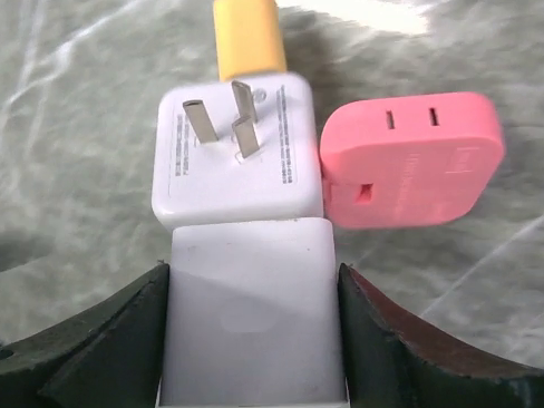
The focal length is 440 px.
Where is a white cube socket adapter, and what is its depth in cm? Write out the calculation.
Position in the image: (254, 320)
Edges: (244, 223), (253, 407)
Span in pixels = sqrt((253 - 244)^2 + (407 - 223)^2) = 184 px
Actual span ≈ 5.4 cm
Distance from the camera = focal length * actual span / span in pixels = 440 * 5.4 / 184 = 12.9 cm
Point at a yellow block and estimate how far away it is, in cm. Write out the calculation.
Position in the image: (250, 40)
Edges: (216, 38), (279, 29)
Span in pixels = sqrt((279 - 216)^2 + (38 - 29)^2) = 64 px
Actual span ≈ 2.4 cm
Distance from the camera = focal length * actual span / span in pixels = 440 * 2.4 / 64 = 16.5 cm
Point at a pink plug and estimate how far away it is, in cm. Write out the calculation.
Position in the image: (408, 161)
Edges: (322, 169), (503, 154)
Span in pixels = sqrt((503 - 322)^2 + (169 - 154)^2) = 182 px
Actual span ≈ 5.5 cm
Distance from the camera = focal length * actual span / span in pixels = 440 * 5.5 / 182 = 13.3 cm
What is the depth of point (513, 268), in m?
0.194
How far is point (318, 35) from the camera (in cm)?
20.3
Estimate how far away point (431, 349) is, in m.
0.078
